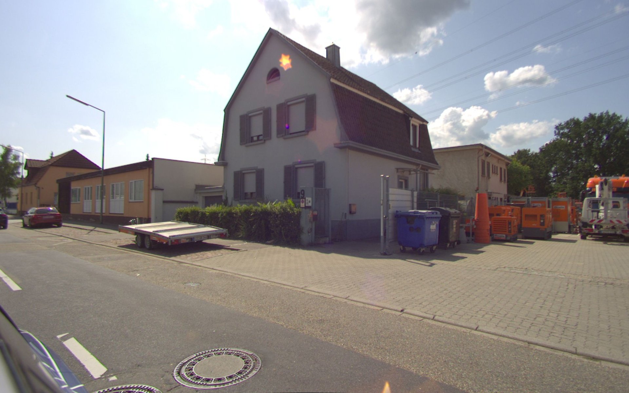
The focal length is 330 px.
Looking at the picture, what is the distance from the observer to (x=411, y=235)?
994cm

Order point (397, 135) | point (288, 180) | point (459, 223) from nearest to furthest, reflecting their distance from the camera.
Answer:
point (459, 223) → point (288, 180) → point (397, 135)

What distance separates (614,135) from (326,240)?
3745 inches

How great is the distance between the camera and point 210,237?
12.3 m

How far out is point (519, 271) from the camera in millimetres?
8956

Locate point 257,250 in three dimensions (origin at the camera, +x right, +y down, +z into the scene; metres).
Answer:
(-2.05, 2.08, 12.75)

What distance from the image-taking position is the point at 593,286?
22.8 ft

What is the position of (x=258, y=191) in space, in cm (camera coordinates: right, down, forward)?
(-274, -20, 1746)

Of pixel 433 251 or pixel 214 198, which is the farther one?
pixel 214 198

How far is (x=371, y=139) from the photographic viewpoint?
52.5 ft

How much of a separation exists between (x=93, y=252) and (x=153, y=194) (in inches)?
244

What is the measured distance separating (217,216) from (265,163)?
377 cm

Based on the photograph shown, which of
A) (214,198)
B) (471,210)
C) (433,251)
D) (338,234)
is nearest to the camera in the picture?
(433,251)

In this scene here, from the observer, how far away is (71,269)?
9645 mm

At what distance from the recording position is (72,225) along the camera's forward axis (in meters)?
30.1

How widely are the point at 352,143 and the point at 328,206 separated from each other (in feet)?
10.7

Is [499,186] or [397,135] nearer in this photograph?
[397,135]

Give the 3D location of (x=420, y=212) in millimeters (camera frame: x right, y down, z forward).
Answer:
(4135, 628, 12154)

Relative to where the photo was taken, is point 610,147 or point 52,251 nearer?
point 52,251

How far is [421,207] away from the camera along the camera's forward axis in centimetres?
1221

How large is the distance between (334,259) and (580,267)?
729 centimetres

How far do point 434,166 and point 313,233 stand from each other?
12899mm

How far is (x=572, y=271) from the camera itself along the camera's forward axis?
890cm
